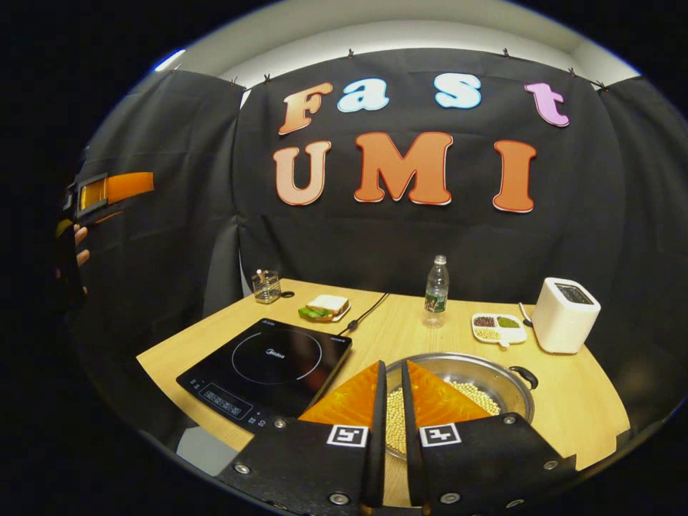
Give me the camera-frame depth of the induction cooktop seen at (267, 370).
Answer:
about 376 mm
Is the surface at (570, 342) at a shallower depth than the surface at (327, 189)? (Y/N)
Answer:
Y
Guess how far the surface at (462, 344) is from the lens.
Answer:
about 472 mm
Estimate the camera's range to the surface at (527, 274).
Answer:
about 649 mm
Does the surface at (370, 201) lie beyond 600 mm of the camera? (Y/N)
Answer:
Y
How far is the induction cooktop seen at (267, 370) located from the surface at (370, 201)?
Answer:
about 708 mm
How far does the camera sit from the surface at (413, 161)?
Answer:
about 732 mm
